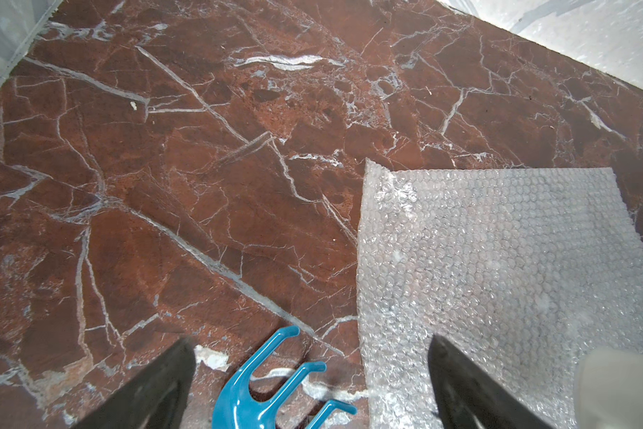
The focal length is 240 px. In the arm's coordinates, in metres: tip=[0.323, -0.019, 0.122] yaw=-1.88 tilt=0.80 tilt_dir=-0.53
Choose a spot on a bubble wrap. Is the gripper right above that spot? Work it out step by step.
Bubble wrap: at (507, 261)
Where the gripper would land: (279, 321)
Gap right in the picture ≈ 0.243 m
Gap up in the picture ≈ 0.050 m
Picture right, in the arm's axes = (cos(yaw), sin(yaw)) = (cos(-1.88), sin(-1.88)) = (-0.304, -0.953)
Picture up, in the arm's axes = (-sin(yaw), cos(yaw)) = (0.953, -0.304)
Move = gap right · picture right + gap up · picture up = 0.243 · (-0.304, -0.953) + 0.050 · (0.953, -0.304) = (-0.026, -0.247) m
Goal = tip + move = (0.323, -0.019) + (-0.026, -0.247) = (0.297, -0.266) m
Length of the move = √((-0.026)² + (-0.247)²) = 0.248 m
Lined up (within 0.02 m)? 0.248 ≥ 0.02, so no
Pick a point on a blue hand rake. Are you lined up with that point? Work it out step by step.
Blue hand rake: at (240, 412)
Where the gripper would land: (279, 321)
Gap right in the picture ≈ -0.028 m
Gap up in the picture ≈ -0.055 m
Picture right, in the arm's axes = (cos(yaw), sin(yaw)) = (cos(-1.88), sin(-1.88)) = (-0.304, -0.953)
Picture up, in the arm's axes = (-sin(yaw), cos(yaw)) = (0.953, -0.304)
Move = gap right · picture right + gap up · picture up = -0.028 · (-0.304, -0.953) + (-0.055) · (0.953, -0.304) = (-0.044, 0.043) m
Goal = tip + move = (0.323, -0.019) + (-0.044, 0.043) = (0.279, 0.024) m
Length of the move = √((-0.044)² + 0.043²) = 0.062 m
Lined up (within 0.02 m)? 0.062 ≥ 0.02, so no
